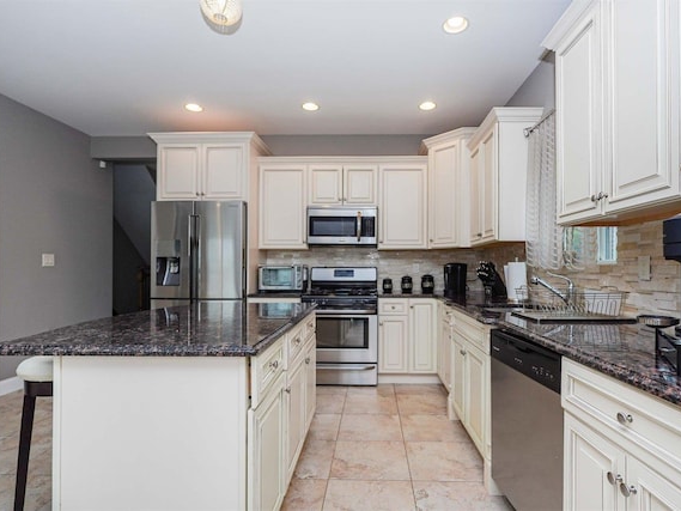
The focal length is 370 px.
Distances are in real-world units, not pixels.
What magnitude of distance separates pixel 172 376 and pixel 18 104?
3655 millimetres

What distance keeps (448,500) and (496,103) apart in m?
3.10

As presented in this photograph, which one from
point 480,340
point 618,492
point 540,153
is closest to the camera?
point 618,492

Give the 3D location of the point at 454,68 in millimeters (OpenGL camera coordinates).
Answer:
(842, 1377, -2733)

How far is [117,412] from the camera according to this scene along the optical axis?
127cm

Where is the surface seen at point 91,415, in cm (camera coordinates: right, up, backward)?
(-83, -54, -127)

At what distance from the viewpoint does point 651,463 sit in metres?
0.83

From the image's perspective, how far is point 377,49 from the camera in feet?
8.19

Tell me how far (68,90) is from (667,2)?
391cm

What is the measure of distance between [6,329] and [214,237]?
1.92m

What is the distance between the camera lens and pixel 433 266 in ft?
13.6

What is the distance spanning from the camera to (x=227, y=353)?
119 centimetres

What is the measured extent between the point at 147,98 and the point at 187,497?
3206mm

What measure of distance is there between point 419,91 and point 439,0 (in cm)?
107

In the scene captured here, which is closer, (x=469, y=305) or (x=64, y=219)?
(x=469, y=305)

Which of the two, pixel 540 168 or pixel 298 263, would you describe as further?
pixel 298 263

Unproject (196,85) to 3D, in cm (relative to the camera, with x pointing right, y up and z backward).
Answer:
(-116, 137, -306)

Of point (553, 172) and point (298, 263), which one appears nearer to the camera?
point (553, 172)

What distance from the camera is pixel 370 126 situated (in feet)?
12.8

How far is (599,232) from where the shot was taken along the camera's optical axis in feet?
6.43

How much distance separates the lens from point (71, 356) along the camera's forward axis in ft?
4.02

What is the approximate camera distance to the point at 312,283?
4.11 metres

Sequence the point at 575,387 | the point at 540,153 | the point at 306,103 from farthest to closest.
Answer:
the point at 306,103
the point at 540,153
the point at 575,387
